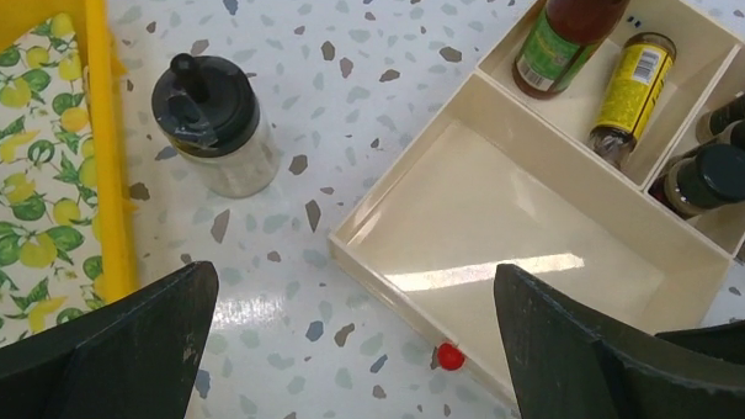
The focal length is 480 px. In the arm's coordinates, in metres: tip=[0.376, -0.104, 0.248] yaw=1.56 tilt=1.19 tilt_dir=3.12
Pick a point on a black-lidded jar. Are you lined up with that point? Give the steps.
Black-lidded jar: pixel (711, 179)
Where the gripper would land if it went straight down: (354, 331)
Error right in the image ~ 0.232 m
Error up in the image ~ 0.088 m
Image right, in the arm's axes = (cos(yaw), sin(yaw)) = (cos(1.56), sin(1.56)) = (0.011, 1.000)
Image up, in the arm's axes = (-sin(yaw), cos(yaw)) = (-1.000, 0.011)
Move = error right * image right + error up * image up = 0.232 * (0.011, 1.000) + 0.088 * (-1.000, 0.011) = (-0.085, 0.233) m
New position = tip + move = (0.376, -0.104) + (-0.085, 0.233) = (0.291, 0.129) m
Length of the move = sqrt((-0.085)**2 + 0.233**2) = 0.248 m
Lined up (within 0.02 m)? 0.248 >= 0.02, so no
